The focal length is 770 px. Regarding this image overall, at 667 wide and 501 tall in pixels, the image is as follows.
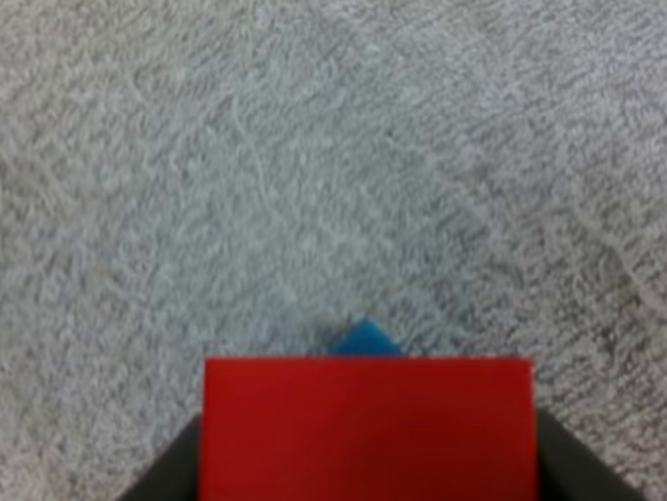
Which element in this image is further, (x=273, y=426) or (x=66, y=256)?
(x=66, y=256)

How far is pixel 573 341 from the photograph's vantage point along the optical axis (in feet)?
0.550

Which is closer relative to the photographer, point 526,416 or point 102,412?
point 526,416

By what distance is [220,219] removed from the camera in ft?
0.569

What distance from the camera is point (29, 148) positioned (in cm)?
17.4

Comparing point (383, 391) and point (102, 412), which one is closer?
point (383, 391)

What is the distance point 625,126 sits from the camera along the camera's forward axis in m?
0.176

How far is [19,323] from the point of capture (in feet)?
0.549

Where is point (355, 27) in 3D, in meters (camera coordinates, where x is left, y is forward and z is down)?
(-0.005, 0.183, -0.052)

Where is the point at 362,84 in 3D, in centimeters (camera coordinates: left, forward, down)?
(-0.7, 18.0, -3.8)

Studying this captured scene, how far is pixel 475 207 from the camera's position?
174 mm

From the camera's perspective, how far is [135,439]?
164mm

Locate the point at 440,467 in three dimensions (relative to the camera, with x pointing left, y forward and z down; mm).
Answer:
(-14, 98, 28)

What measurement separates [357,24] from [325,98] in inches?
0.76

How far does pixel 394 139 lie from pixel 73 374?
8.8 cm

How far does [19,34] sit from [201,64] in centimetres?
4.2

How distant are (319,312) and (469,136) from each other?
53mm

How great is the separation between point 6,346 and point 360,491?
0.100 m

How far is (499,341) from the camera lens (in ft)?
0.553

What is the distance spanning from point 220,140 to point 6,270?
55 millimetres

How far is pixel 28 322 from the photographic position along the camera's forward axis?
0.550 ft
